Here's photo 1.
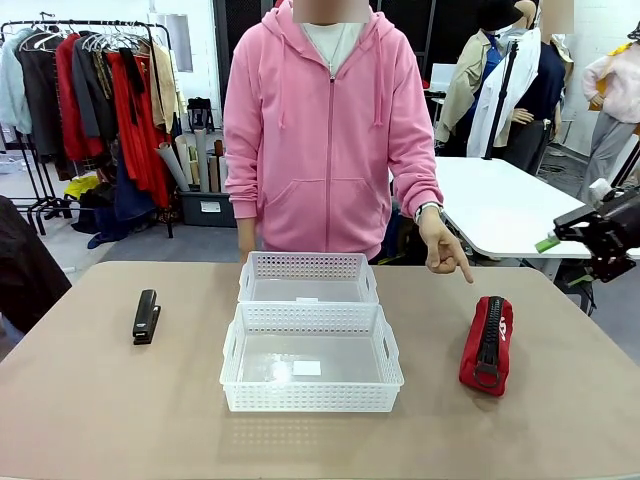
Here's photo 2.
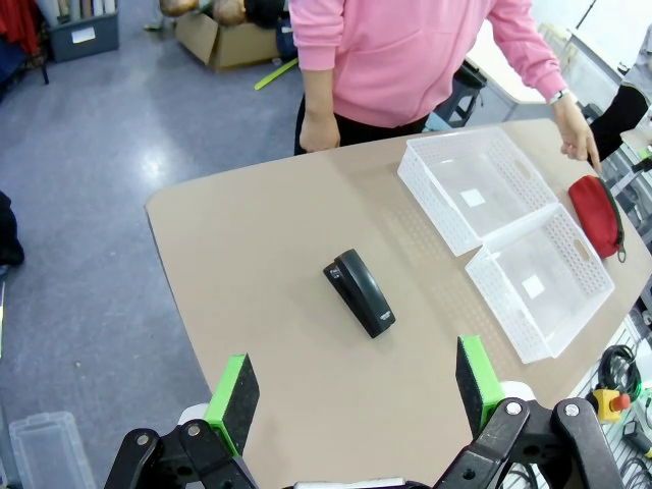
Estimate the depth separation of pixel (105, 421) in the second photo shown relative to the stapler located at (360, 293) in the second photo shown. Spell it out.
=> fifty-five centimetres
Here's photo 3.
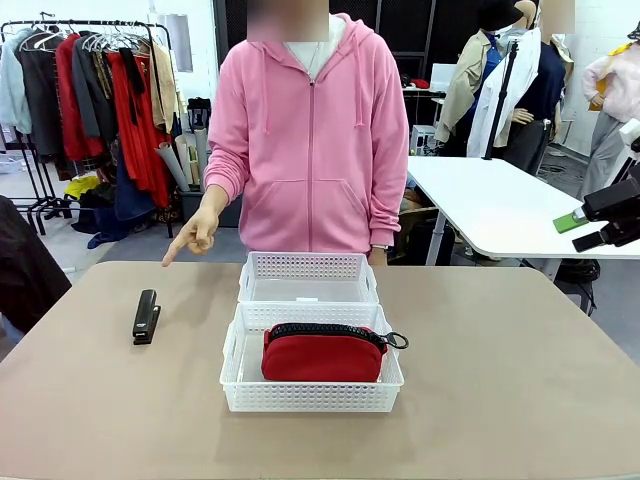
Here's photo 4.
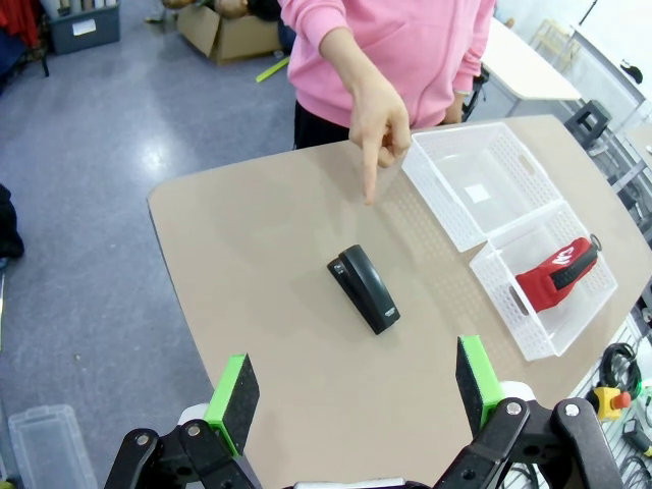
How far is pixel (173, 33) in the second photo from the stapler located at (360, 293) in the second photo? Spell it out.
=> two hundred seventy-three centimetres
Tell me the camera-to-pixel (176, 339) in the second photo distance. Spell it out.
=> one hundred twenty-five centimetres
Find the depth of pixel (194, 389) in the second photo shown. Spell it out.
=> one hundred seventeen centimetres
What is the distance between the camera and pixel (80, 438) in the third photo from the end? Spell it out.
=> ninety-five centimetres
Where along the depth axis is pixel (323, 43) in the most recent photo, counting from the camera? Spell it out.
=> fifty centimetres
